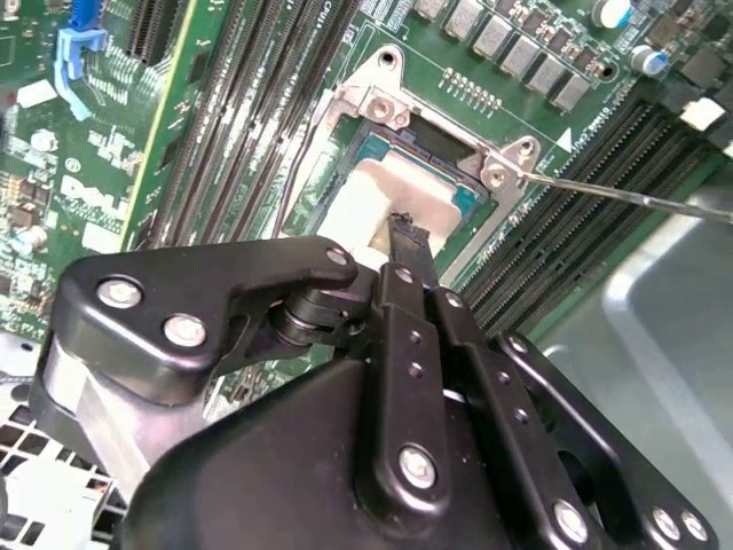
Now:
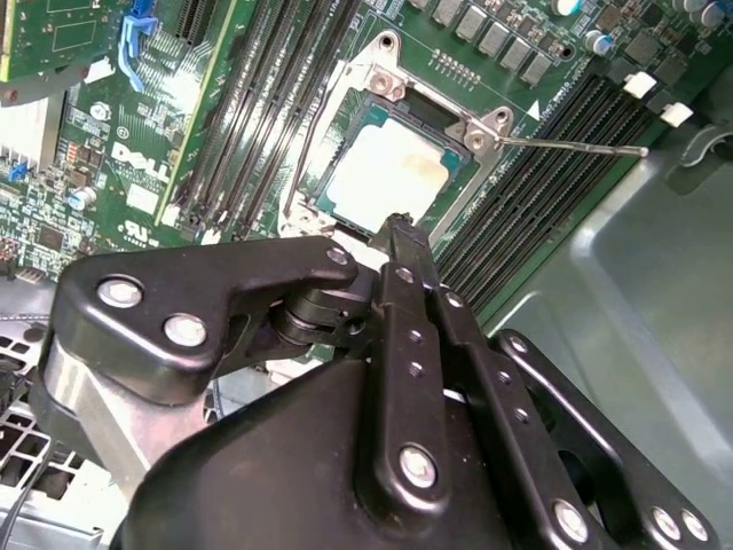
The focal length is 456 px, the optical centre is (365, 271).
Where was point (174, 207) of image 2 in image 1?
hidden
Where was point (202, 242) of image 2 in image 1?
hidden
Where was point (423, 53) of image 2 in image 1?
[432, 72]
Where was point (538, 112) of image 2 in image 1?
[570, 143]
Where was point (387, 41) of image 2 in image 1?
[388, 58]
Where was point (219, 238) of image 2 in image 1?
hidden
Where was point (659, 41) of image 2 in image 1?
[722, 59]
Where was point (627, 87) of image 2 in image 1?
[684, 116]
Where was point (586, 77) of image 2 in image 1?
[632, 102]
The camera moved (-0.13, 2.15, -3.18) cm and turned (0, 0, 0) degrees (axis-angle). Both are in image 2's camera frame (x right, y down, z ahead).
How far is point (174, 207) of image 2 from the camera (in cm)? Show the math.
Match in image 1: hidden, so can't triangulate
Estimated depth ≈ 19.8 cm
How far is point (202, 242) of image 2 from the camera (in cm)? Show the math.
Match in image 1: hidden, so can't triangulate
Estimated depth ≈ 20.6 cm
